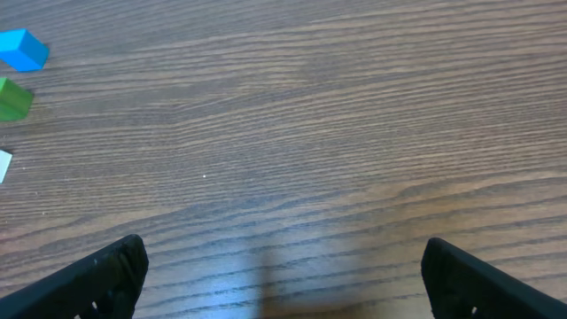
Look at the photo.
Q1. To push the blue cube at pixel (x=24, y=52) aside, should the gripper travel along the right or left part of the frame?
A. left B. right
A1. A.

Q2. Rotating the image by a half turn, which half holds the green cube at pixel (x=16, y=97), left or right?
A. right B. left
A2. A.

